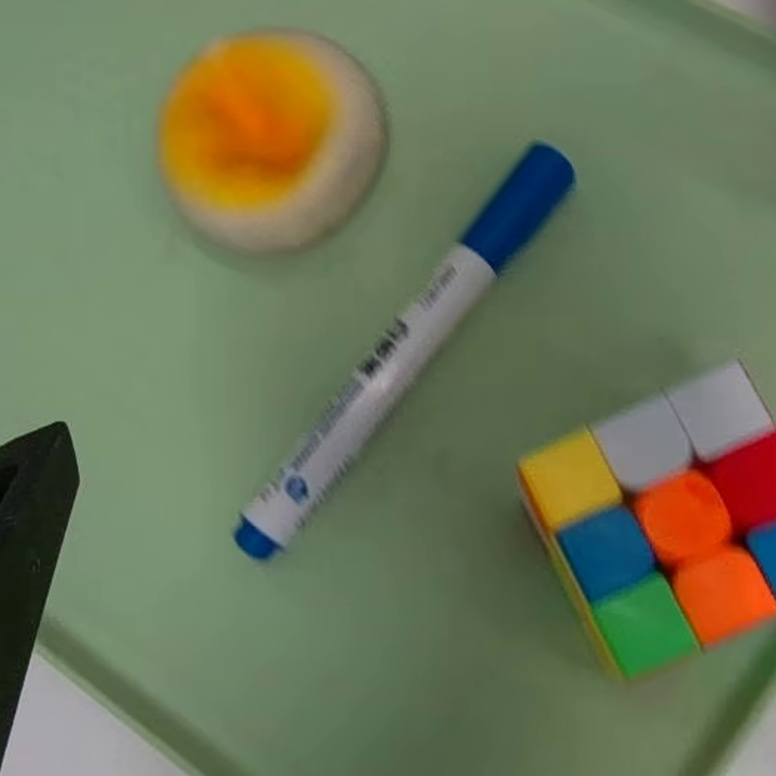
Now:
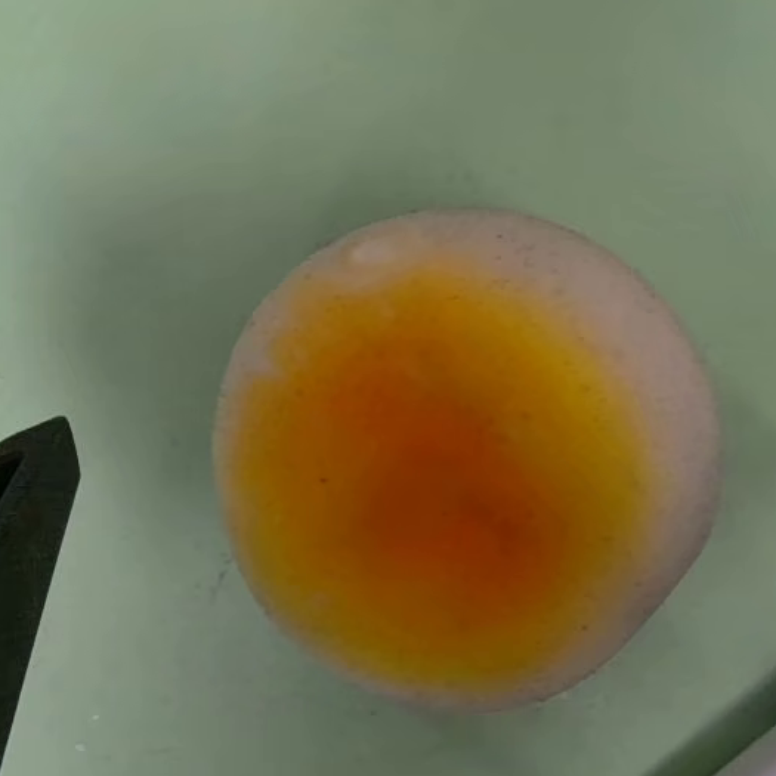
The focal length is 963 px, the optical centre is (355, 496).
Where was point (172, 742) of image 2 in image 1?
[147, 343]
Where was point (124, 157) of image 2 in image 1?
[120, 73]
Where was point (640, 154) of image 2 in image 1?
[346, 26]
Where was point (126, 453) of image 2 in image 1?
[122, 199]
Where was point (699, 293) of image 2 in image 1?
[382, 75]
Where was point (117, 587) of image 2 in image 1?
[118, 266]
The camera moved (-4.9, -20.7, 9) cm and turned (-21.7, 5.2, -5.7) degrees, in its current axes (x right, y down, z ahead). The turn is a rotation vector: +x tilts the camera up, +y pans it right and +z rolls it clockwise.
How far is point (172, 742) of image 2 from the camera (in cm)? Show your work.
Match in image 1: (147, 343)
Lens distortion: small
Corrected for the turn = (147, 343) rotated by (21.7, -5.2, 5.7) degrees = (52, -117)
Disparity in y = -117 - 742 = -859 px
Pixels from centre = -117 - 496 = -613 px
Depth = (focal length * move down - pixels from centre * move ahead) / disparity = (963 * (-20.7) - (-613) * 9) / (-859) = (-19934.1 - (-5517)) / (-859) = -14417.1 / (-859) = 16.8 cm
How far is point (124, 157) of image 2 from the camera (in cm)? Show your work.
Match in image 1: (120, 73)
Lens distortion: small
Corrected for the turn = (120, 73) rotated by (21.7, -5.2, 5.7) degrees = (14, -544)
Disparity in y = -544 - 157 = -701 px
Pixels from centre = -544 - 496 = -1040 px
Depth = (focal length * move down - pixels from centre * move ahead) / disparity = (963 * (-20.7) - (-1040) * 9) / (-701) = (-19934.1 - (-9360)) / (-701) = -10574.1 / (-701) = 15.1 cm
